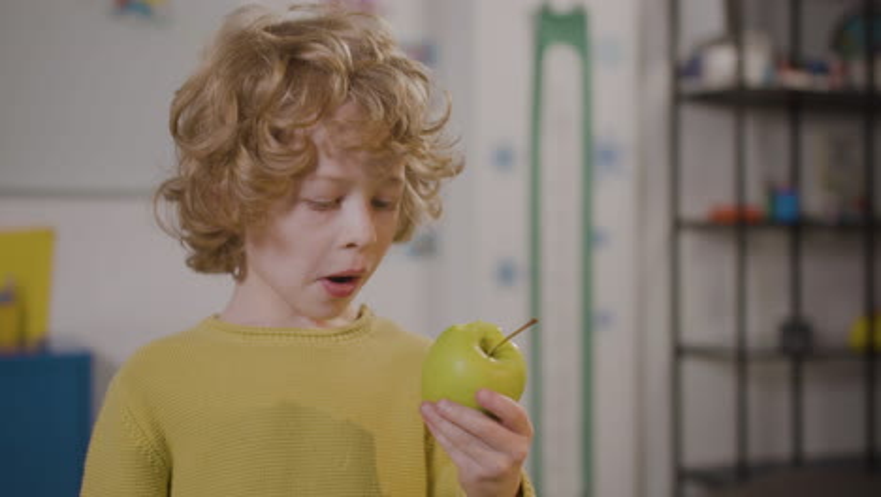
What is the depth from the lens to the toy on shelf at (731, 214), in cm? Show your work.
Edges: (707, 214), (764, 214)
Physical size parallel to the image plane ≈ 19.0 cm
Apparent size = 764 - 707 = 57 px
Focal length ≈ 970 px
Depth = focal length × physical size / apparent size = 970 × 19.0 / 57 = 323.3 cm
